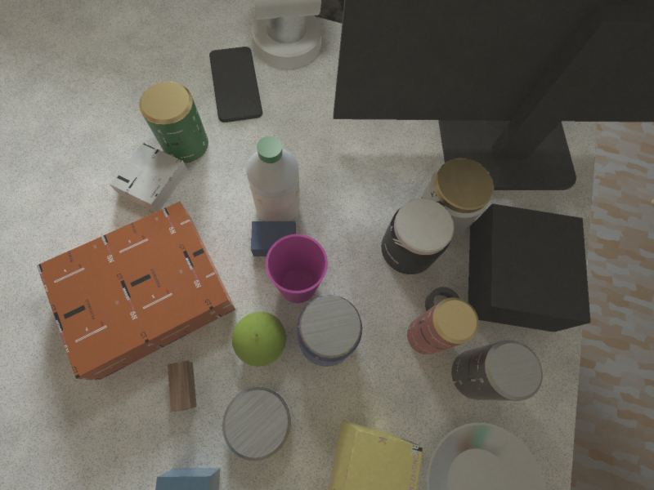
So how far away from us is the can at [174, 120] in this picture (millimetres)? Answer in JSON. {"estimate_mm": 567}
Estimate the distance from the camera to the block at [269, 234]. [millimetres] Answer in JSON. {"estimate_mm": 595}
In this picture, how far from the camera is the phone at [235, 84] (millimetres)? Answer in JSON. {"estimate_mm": 716}
how far away is the point at [247, 62] from the camera in this shot
[millimetres] Answer in JSON. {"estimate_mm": 734}
Checking: how far is the point at [509, 216] from my camera right now (millimetres)? Answer in JSON. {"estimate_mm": 568}
Compute the depth of the point at [407, 365] in camera coordinates. [millimetres] Answer in JSON. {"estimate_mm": 572}
Camera-to-point at [163, 72] range (millimetres)? Answer in JSON. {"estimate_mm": 728}
